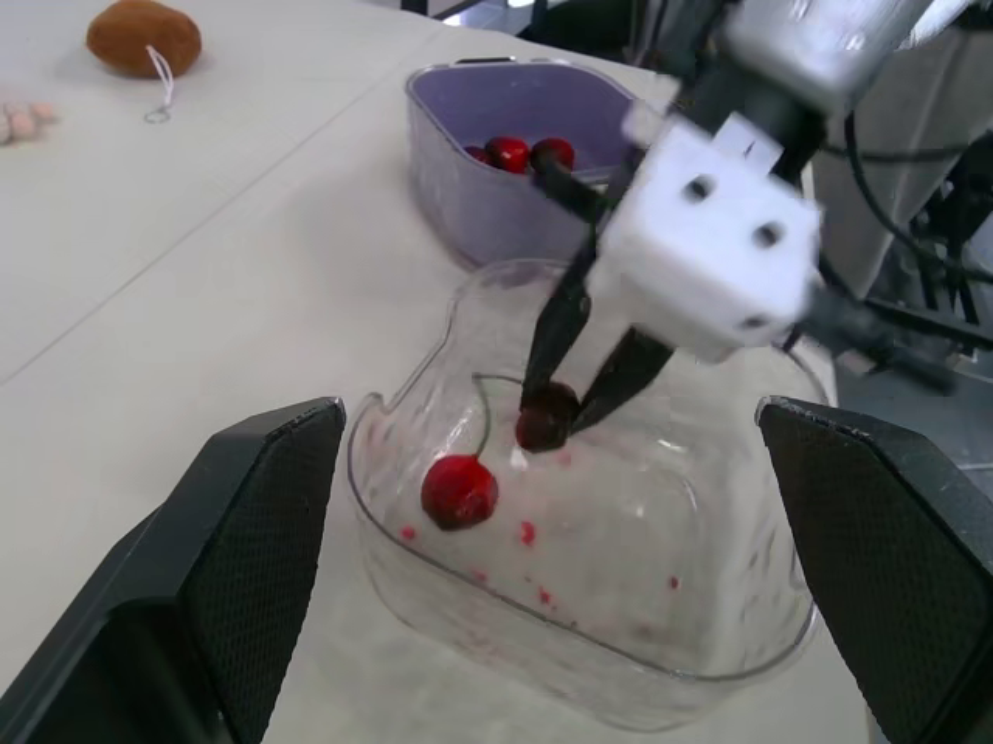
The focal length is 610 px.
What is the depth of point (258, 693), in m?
0.07
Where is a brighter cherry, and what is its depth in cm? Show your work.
Position in the image: (460, 492)
Edge pixels: (421, 493), (497, 493)
Apparent size = 497 - 421 = 76 px
Real size ≈ 3.2 cm
Distance from the camera = focal length · real size / apparent size = 610 · 3.2 / 76 = 25.7 cm
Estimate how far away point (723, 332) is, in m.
0.13
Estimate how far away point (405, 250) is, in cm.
37.5
